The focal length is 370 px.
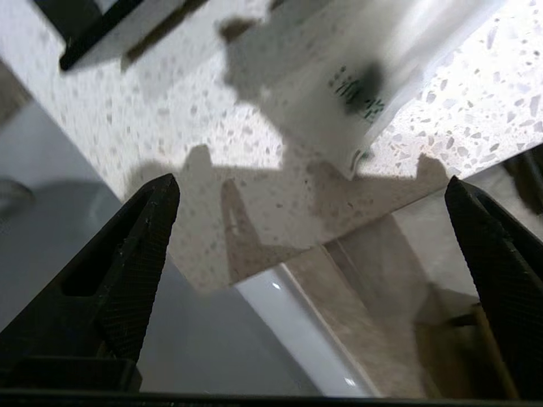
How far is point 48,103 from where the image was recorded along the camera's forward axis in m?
0.181

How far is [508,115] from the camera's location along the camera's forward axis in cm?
14.3

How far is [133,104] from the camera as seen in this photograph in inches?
6.81

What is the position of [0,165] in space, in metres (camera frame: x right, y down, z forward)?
(-0.362, -0.050, 0.507)

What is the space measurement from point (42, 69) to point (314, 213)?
14.3 cm

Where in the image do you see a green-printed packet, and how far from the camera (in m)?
(339,96), 0.153 m

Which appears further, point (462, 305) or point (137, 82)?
point (462, 305)

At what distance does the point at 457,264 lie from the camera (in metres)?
1.175

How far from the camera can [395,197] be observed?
0.548 feet

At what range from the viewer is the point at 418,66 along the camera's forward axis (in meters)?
0.142

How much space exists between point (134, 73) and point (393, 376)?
0.577 metres

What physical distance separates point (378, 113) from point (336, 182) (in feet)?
0.117

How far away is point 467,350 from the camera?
110.7cm

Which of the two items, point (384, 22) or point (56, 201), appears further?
point (56, 201)

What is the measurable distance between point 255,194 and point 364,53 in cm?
7.9

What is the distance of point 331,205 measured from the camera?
0.575 feet

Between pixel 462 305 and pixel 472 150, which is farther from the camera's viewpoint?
pixel 462 305

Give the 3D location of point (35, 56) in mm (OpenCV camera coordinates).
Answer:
(-107, -67, 172)
